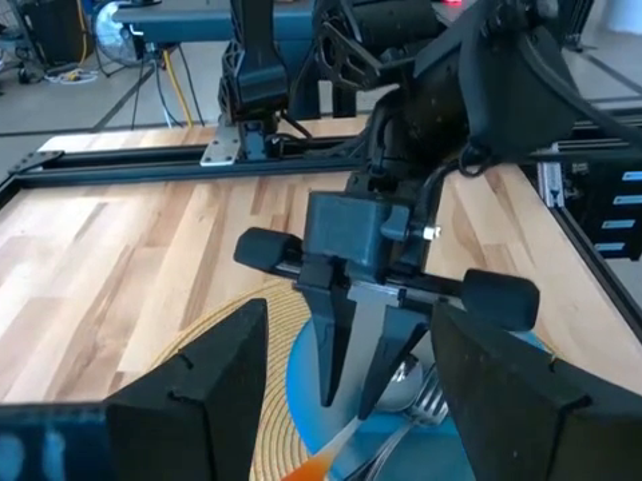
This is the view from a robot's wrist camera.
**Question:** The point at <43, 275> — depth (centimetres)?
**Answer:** Roughly 47.5 cm

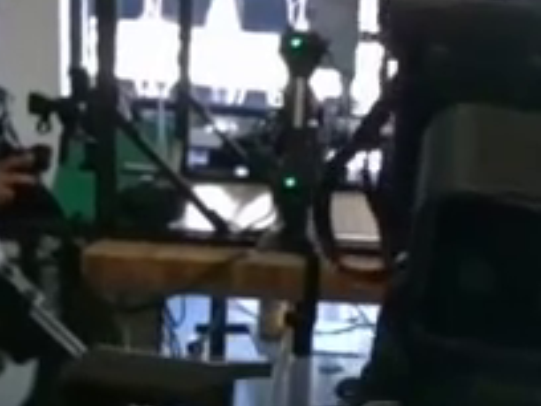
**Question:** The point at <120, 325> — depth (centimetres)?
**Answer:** Roughly 169.2 cm

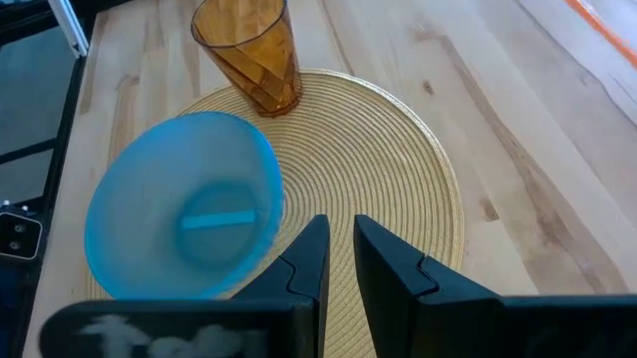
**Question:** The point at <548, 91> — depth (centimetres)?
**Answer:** Roughly 31.5 cm

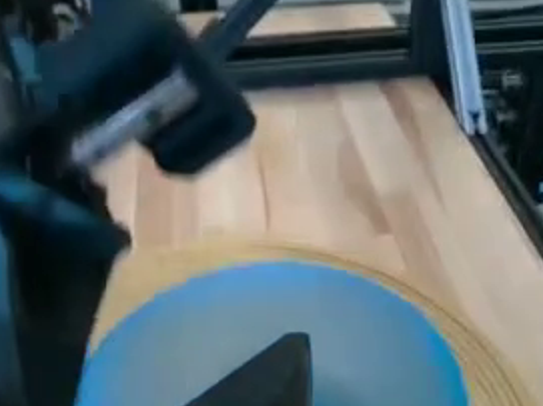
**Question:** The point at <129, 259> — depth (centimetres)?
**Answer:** Roughly 45.2 cm

